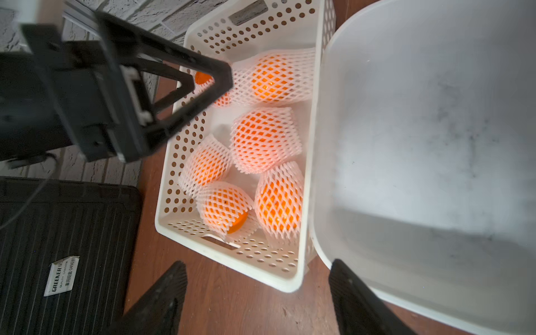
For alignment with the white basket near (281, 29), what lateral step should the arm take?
Right: 3.4 cm.
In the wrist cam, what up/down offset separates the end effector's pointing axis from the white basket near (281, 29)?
Up: 13.4 cm.
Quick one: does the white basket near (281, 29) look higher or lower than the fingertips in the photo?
Higher.
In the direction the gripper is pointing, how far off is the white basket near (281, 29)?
Around 30.1 cm.
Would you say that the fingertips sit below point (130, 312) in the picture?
No.
